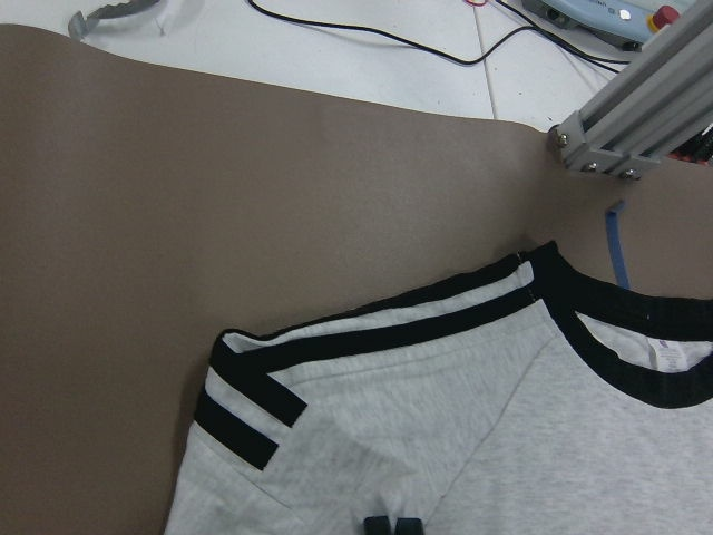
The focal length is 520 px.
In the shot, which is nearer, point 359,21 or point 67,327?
point 67,327

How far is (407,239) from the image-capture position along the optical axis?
293 millimetres

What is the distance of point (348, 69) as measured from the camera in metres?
0.474

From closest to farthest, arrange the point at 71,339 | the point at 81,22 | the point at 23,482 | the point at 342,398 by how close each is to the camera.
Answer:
the point at 23,482 → the point at 71,339 → the point at 342,398 → the point at 81,22

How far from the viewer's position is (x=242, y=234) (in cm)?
26.3

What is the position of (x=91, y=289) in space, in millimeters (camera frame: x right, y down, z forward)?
(-118, 8, 230)

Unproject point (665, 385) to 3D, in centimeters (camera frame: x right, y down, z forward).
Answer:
(18.3, 6.8, 30.7)

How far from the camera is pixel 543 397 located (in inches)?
10.98

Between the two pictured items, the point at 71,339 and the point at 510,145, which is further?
the point at 510,145

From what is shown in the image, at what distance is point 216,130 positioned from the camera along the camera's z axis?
0.921 ft

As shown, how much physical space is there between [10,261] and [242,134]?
12.8 cm

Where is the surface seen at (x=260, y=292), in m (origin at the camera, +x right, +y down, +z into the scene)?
(-0.048, 0.011, 0.254)

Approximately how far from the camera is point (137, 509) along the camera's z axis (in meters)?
0.204

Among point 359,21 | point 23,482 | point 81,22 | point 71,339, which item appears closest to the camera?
point 23,482

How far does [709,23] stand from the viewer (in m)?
0.259

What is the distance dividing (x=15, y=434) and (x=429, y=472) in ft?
0.575

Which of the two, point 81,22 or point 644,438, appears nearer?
point 644,438

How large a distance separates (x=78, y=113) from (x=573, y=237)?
294mm

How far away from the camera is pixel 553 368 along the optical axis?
28.8cm

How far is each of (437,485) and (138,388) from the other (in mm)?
141

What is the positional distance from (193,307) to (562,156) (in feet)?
0.846

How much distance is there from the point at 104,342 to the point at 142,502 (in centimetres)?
6.8

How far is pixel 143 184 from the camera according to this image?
256mm
